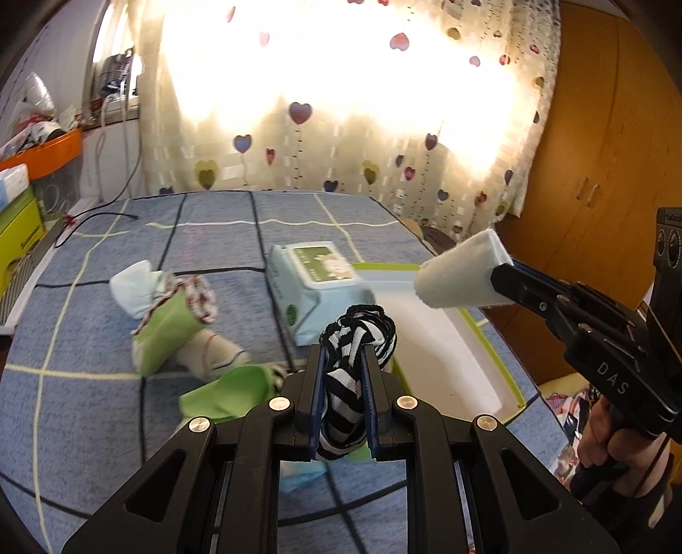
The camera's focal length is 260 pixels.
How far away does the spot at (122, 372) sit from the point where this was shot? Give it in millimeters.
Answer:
197 mm
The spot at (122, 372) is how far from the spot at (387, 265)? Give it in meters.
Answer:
0.390 m
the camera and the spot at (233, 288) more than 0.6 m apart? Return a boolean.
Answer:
false
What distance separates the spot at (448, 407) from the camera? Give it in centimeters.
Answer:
26.1 cm
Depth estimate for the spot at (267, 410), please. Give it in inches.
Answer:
2.9 in
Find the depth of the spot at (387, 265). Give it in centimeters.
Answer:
40.4 cm
